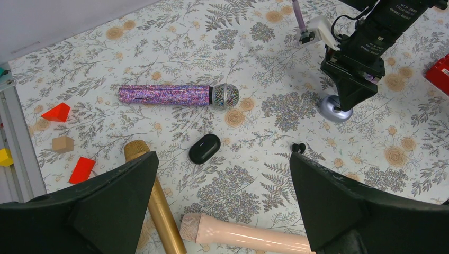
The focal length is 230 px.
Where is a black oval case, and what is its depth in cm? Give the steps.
Pixel: (204, 148)
Edges: (191, 160), (218, 137)
Size in the image = √((218 - 191)² + (160 - 137)²) = 35 px
True size ≈ 6.7 cm
Depth = focal length · true size / size in the image = 230 · 6.7 / 35 = 44.0 cm
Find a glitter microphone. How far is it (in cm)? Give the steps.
Pixel: (177, 95)
Edges: (118, 95), (238, 95)
Size in the image = 238 - 118 = 120 px
True size ≈ 23.6 cm
Depth = focal length · true size / size in the image = 230 · 23.6 / 120 = 45.2 cm
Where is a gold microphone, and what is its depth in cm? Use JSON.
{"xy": [156, 211], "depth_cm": 37.7}
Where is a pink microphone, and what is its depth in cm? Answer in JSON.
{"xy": [243, 235], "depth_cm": 36.2}
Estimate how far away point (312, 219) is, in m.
0.110
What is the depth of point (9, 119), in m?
0.473
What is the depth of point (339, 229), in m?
0.085
